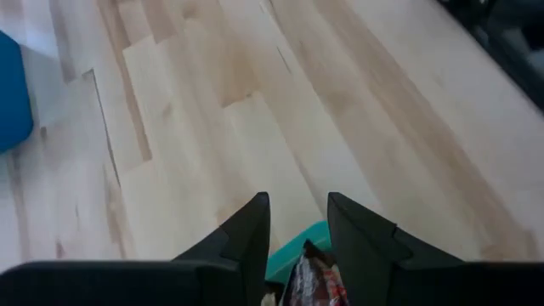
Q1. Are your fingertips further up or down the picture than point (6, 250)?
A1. up

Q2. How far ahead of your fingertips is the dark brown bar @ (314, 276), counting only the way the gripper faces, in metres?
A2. 0.055 metres

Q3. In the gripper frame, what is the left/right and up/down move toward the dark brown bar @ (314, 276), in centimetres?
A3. 1.7 centimetres to the right, then 8.9 centimetres down

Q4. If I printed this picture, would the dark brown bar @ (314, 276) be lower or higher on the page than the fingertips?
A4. lower

